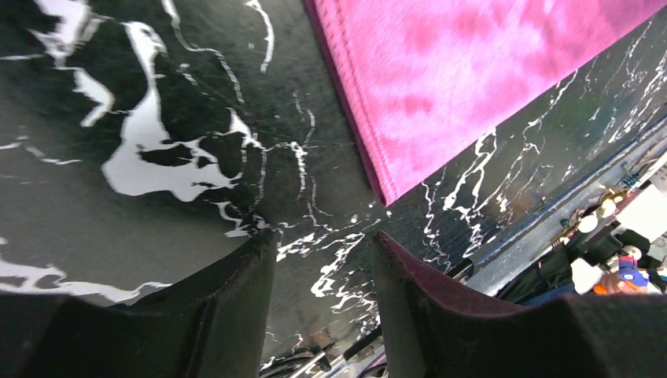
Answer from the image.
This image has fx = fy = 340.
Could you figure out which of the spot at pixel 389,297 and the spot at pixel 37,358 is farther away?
The spot at pixel 389,297 is more distant.

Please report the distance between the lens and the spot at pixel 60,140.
It's about 79 mm away.

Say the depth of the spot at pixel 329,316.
About 274 mm.

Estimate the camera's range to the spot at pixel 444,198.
I'd estimate 230 mm.

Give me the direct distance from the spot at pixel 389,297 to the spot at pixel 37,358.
That's roughly 87 mm.

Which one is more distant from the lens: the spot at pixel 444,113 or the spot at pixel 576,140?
The farther one is the spot at pixel 576,140.

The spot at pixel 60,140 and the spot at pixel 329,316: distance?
234 mm or so.

